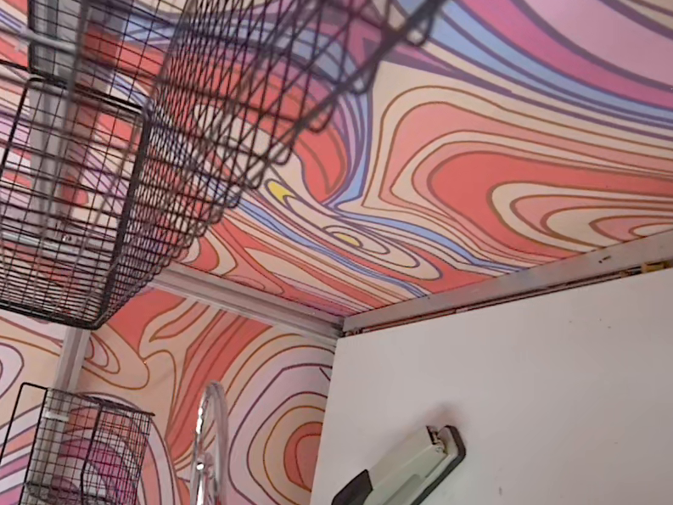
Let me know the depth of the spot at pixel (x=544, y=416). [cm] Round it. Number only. 52
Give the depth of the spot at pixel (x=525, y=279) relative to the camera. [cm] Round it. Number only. 61
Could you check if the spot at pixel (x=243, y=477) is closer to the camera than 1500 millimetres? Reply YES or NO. YES.
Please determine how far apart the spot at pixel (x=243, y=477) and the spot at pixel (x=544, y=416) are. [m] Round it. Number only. 0.46
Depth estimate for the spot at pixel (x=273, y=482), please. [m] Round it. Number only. 0.83
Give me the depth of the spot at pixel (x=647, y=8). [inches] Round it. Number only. 13
